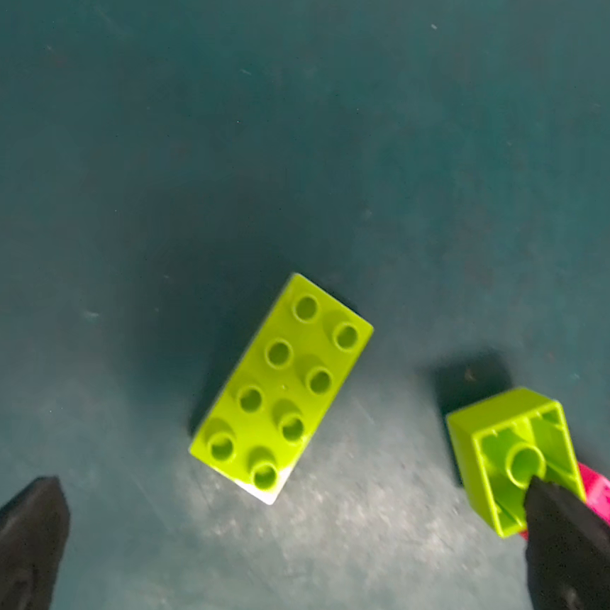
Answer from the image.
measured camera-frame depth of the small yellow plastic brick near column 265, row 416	150 mm
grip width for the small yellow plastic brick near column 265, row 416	31 mm
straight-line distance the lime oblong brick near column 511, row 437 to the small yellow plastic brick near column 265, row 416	79 mm
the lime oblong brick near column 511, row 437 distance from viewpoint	152 mm
